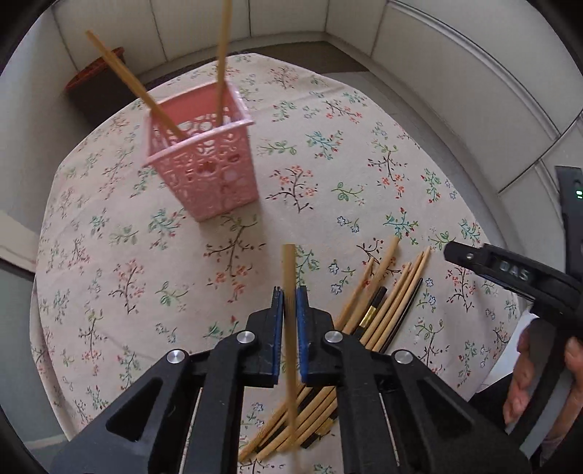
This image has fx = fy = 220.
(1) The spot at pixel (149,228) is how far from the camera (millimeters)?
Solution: 204 millimeters
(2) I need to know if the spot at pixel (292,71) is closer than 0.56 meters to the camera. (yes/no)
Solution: yes
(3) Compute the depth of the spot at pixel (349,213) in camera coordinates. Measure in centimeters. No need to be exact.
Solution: 22 centimeters
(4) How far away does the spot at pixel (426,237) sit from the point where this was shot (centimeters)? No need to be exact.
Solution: 21 centimeters
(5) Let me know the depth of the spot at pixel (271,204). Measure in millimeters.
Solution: 218 millimeters
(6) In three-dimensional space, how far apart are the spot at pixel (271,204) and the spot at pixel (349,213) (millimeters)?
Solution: 78 millimeters
